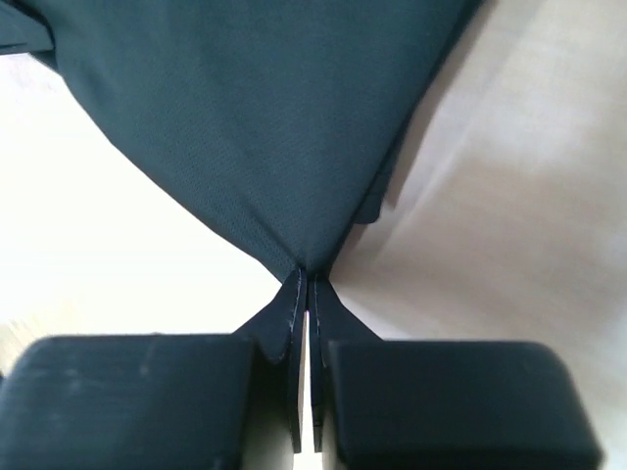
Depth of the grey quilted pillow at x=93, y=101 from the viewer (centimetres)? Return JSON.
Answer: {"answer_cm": null}
